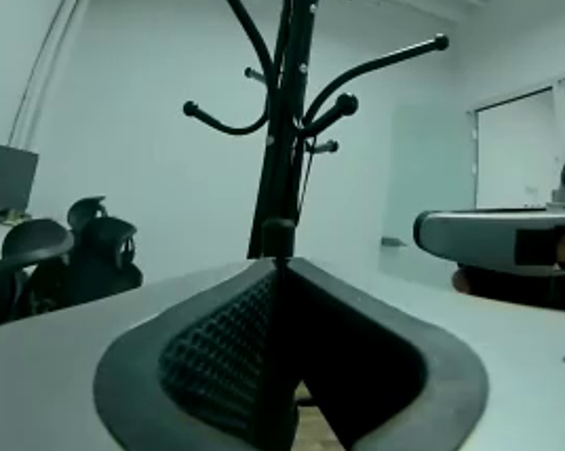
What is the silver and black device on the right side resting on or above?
The silver and black device is above the pale tabletop.
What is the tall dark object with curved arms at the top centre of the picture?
A coat stand
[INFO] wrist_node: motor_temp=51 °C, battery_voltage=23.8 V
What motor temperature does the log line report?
The log line reports a motor temperature of 51 °C.
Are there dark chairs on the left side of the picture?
Yes, there are dark chairs on the left side.
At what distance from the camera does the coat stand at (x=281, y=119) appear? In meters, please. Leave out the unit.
0.4
